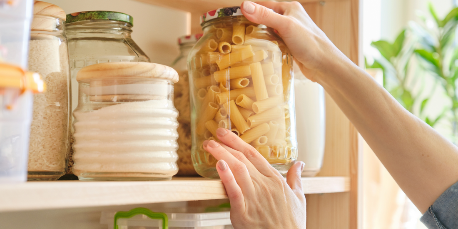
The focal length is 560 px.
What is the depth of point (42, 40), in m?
0.619
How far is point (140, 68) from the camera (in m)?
0.603
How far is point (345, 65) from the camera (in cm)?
79.8
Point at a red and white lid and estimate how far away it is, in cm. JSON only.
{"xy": [220, 13], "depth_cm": 73.2}
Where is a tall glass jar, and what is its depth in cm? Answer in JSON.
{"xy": [241, 89], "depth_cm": 70.3}
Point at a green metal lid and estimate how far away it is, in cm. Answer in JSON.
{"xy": [99, 16], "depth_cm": 69.3}
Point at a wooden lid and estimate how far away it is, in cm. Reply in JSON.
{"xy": [128, 71], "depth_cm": 60.1}
